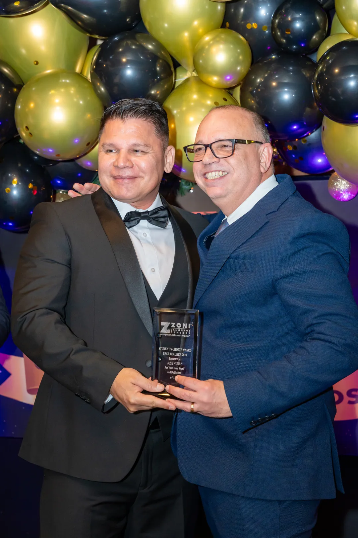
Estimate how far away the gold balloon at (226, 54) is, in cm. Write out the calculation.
Opposite edges: (222, 28), (222, 88)
Actual size ≈ 26.3 cm
Apparent size = 88 − 28 = 60 px
Focal length ≈ 510 px
Distance from the camera = focal length × actual size / apparent size = 510 × 26.3 / 60 = 223.6 cm
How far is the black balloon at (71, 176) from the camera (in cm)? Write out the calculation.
Opposite edges: (52, 188), (96, 172)
Actual size ≈ 25.0 cm
Apparent size = √((96 − 52)² + (188 − 172)²) = 47 px
Distance from the camera = focal length × actual size / apparent size = 510 × 25.0 / 47 = 271.3 cm
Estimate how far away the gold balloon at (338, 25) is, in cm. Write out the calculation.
Opposite edges: (336, 12), (336, 33)
Actual size ≈ 9.0 cm
Apparent size = 33 − 12 = 21 px
Distance from the camera = focal length × actual size / apparent size = 510 × 9.0 / 21 = 218.6 cm
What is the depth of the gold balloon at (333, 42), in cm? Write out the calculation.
Opposite edges: (316, 62), (357, 38)
Actual size ≈ 19.8 cm
Apparent size = √((357 − 316)² + (62 − 38)²) = 48 px
Distance from the camera = focal length × actual size / apparent size = 510 × 19.8 / 48 = 210.4 cm
